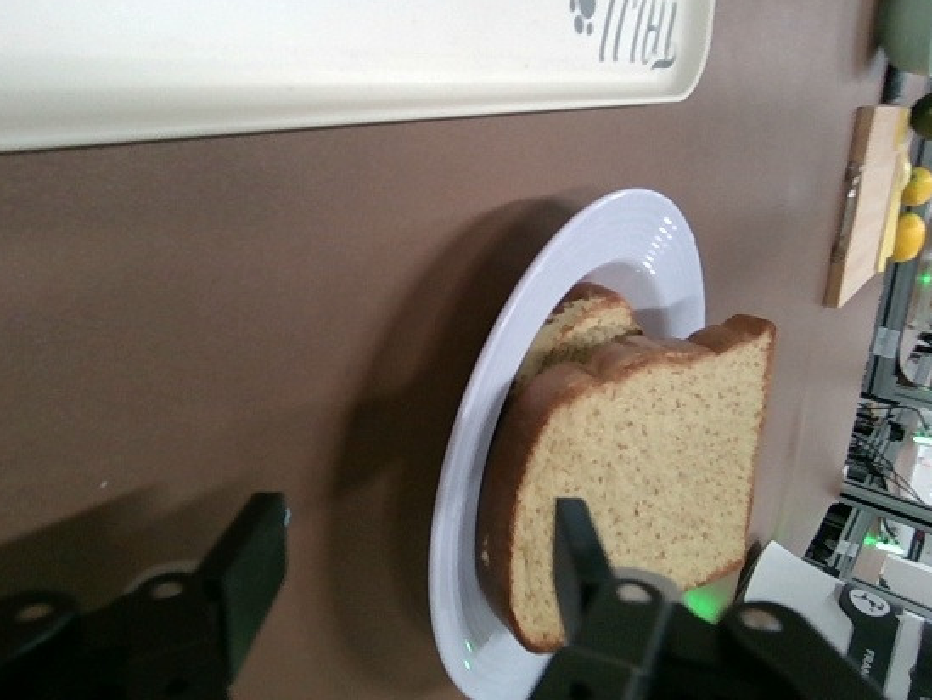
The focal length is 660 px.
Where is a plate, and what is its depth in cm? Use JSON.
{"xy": [630, 242], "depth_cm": 27.0}
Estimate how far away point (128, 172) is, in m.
0.14
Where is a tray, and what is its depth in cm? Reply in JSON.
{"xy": [102, 12], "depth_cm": 13.0}
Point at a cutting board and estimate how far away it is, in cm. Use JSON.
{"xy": [875, 163], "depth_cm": 78.1}
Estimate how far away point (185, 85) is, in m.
0.14
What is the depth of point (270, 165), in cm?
16.8
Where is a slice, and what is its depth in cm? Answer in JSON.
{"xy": [645, 429], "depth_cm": 23.5}
